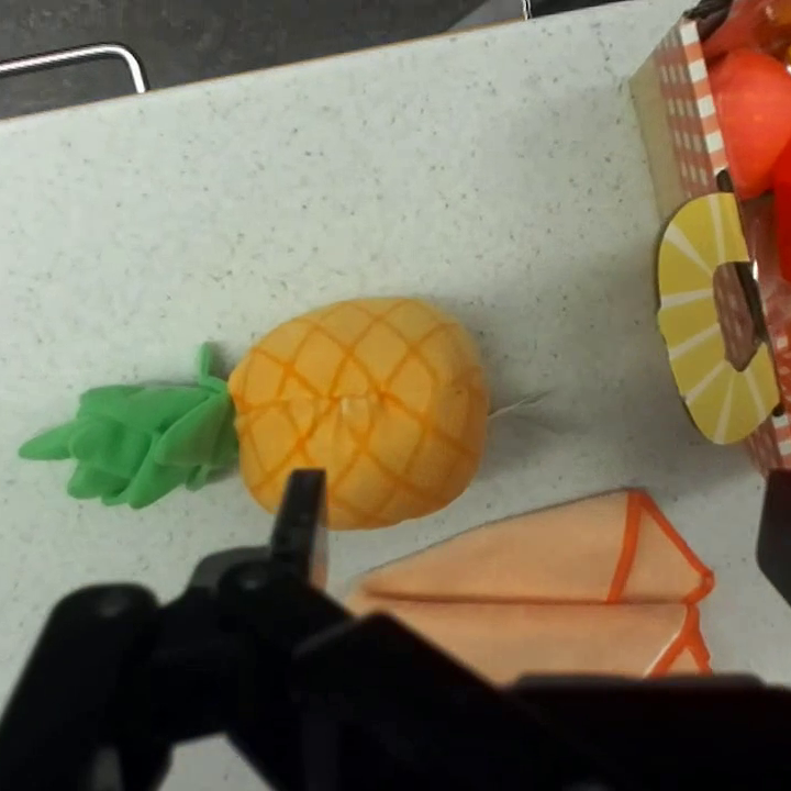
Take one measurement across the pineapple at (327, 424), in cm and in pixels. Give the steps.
Physical size ≈ 16.3 cm
Opposite edges: (80, 498), (482, 379)
Size in pixels = √((482 - 80)² + (498 - 379)²) = 419 px
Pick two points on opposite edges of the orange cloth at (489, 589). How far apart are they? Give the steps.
Physical size ≈ 17.8 cm
Opposite edges: (350, 596), (712, 580)
Size in pixels = √((712 - 350)² + (596 - 580)²) = 362 px
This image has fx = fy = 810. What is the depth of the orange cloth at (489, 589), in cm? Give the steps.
Depth = focal length · physical size / size in pixels = 810 · 17.8 / 362 = 39.8 cm
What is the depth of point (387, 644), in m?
0.094
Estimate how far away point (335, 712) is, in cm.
9.2
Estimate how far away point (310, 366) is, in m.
0.274
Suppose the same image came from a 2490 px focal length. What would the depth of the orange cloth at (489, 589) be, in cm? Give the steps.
Depth = focal length · physical size / size in pixels = 2490 · 17.8 / 362 = 122.4 cm
